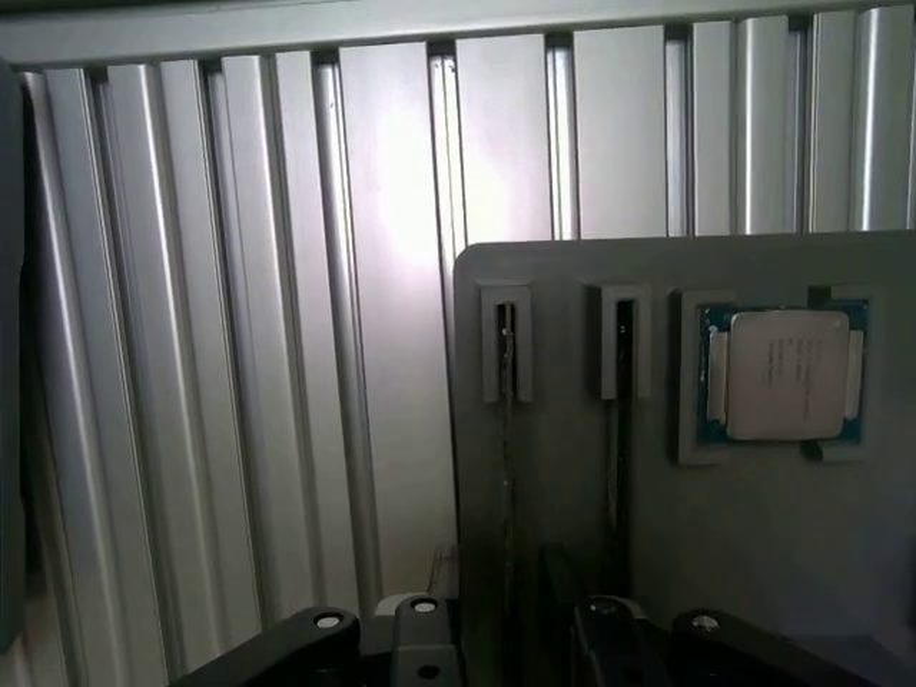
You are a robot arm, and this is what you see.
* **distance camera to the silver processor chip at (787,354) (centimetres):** 17.7
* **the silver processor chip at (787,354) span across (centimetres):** 3.8
